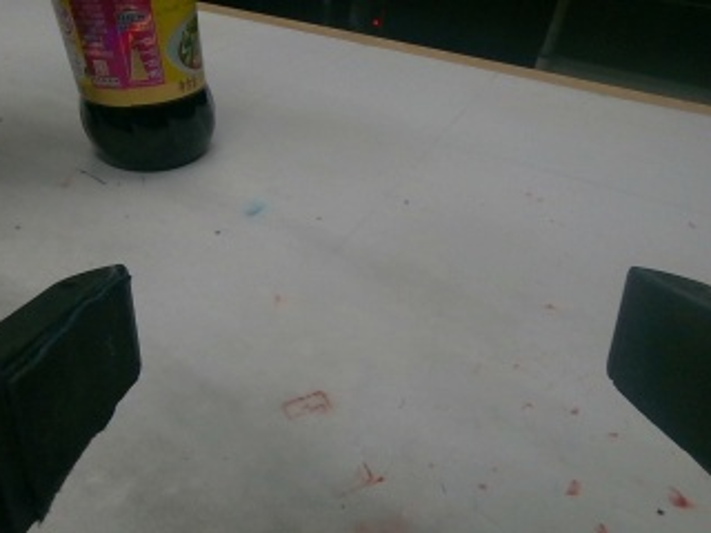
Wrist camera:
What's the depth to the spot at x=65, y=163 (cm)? Approximately 24 cm.
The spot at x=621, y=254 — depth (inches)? Approximately 8 in.
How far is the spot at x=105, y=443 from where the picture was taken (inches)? Approximately 5 in.
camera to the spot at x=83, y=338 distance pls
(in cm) Approximately 7 cm.
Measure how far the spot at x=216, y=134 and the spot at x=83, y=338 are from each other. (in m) Approximately 0.23 m.
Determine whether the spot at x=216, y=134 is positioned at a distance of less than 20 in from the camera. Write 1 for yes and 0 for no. 1
